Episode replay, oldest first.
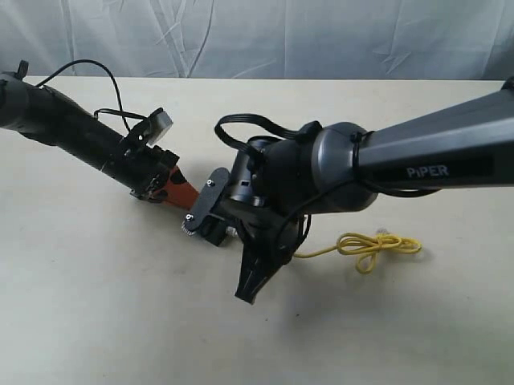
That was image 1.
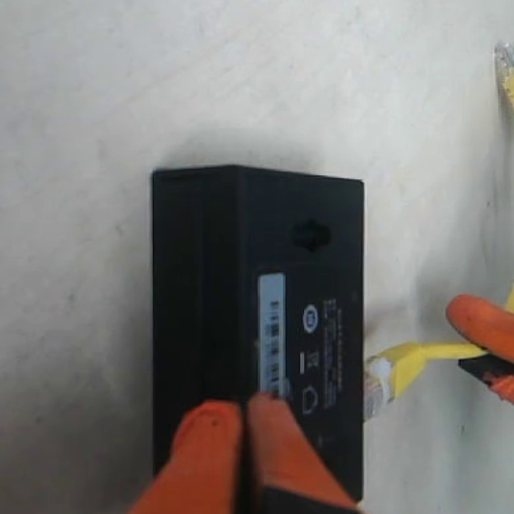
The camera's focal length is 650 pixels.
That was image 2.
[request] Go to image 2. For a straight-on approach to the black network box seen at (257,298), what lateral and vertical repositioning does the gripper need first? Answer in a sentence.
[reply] To line the gripper up with the black network box seen at (257,298), it should move 0.1 cm right and 2.3 cm up.
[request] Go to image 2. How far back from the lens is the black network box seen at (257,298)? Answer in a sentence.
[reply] The range from the camera to the black network box seen at (257,298) is 12.4 cm.
